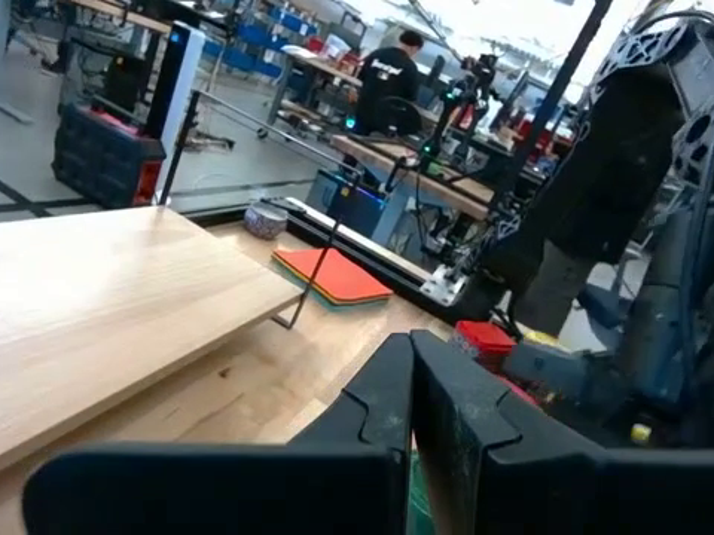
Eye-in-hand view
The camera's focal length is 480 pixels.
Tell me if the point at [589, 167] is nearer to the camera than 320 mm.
no
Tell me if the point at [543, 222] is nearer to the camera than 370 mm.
no
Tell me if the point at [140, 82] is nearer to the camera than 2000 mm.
no
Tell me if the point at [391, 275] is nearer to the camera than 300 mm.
no
